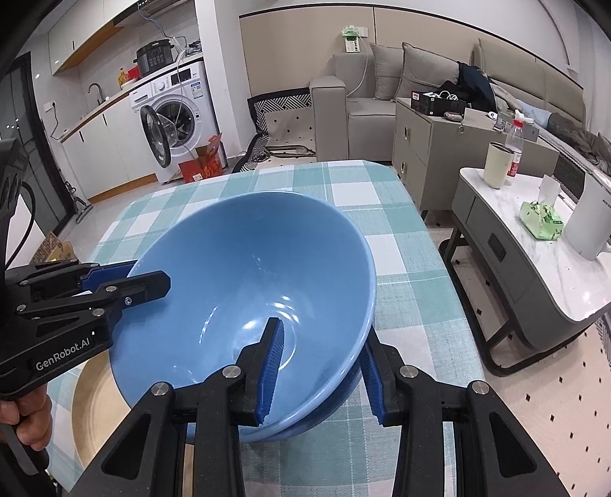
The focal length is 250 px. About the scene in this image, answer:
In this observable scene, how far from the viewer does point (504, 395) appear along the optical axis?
0.436 m

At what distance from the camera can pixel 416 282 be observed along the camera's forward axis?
27.1 centimetres

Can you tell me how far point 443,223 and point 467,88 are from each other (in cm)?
100.4

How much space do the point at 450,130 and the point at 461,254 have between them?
49.0 centimetres

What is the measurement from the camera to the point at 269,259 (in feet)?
0.655

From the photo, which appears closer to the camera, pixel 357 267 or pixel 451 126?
pixel 357 267

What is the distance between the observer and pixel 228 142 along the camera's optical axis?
1555 mm

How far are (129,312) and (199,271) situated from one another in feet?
0.234

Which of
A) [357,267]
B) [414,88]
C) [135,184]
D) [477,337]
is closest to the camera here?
[357,267]

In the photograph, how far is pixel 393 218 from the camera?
0.358m

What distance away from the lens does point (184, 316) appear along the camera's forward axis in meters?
0.170

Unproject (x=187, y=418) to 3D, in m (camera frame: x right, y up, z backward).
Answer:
(-0.041, -0.055, -0.060)

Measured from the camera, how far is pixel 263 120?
6.239 feet

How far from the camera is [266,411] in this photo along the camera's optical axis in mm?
67

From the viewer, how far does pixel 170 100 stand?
1236 millimetres

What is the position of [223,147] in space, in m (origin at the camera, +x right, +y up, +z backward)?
(-0.587, 0.727, -1.581)

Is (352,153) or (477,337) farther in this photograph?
(352,153)

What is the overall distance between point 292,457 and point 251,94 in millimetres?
2235

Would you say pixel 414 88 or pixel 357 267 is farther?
pixel 414 88

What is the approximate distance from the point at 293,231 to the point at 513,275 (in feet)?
1.870

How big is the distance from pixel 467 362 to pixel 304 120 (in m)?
2.120

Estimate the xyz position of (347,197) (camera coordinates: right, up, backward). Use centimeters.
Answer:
(7.1, 8.7, -41.1)

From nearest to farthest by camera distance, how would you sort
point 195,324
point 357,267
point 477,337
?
point 357,267
point 195,324
point 477,337
